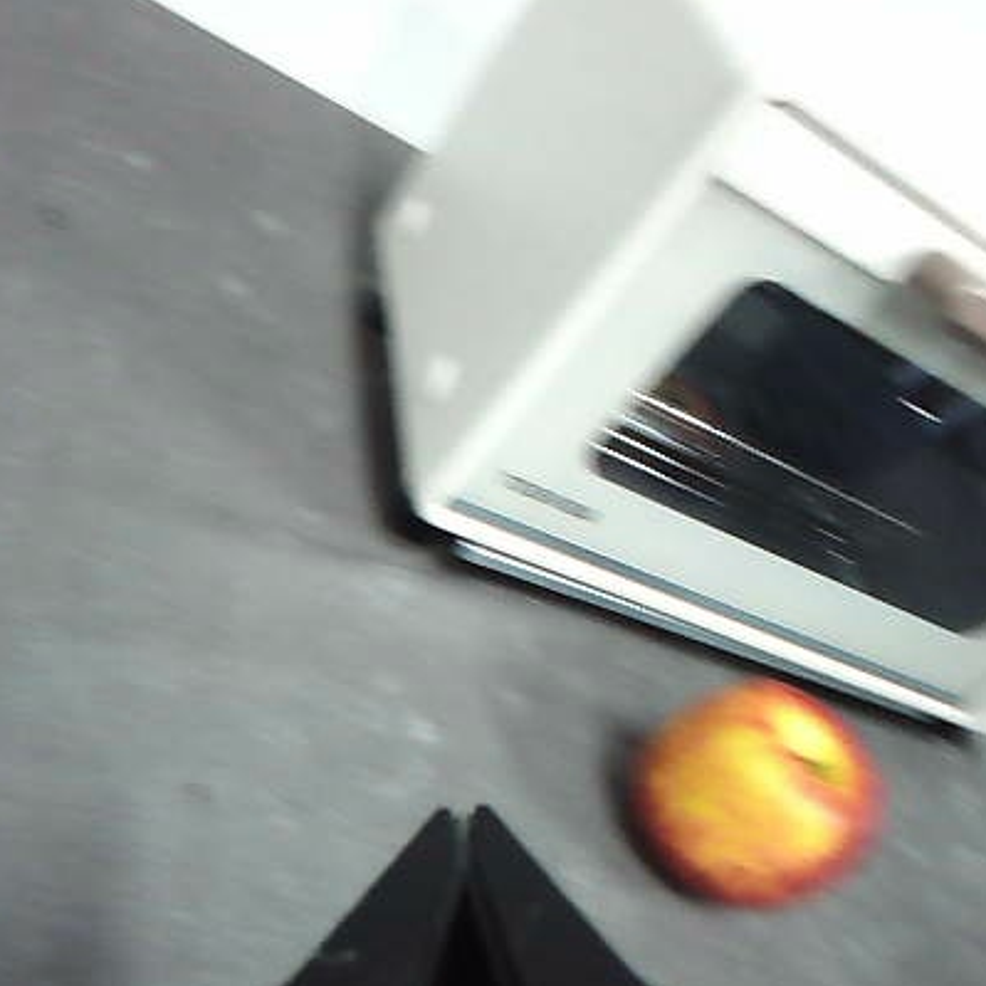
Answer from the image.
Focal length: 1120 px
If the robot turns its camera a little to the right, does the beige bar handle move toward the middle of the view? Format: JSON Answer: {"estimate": "yes"}
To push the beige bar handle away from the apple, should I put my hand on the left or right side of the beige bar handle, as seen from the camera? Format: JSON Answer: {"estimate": "left"}
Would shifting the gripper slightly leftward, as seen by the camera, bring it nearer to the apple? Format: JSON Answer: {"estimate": "no"}
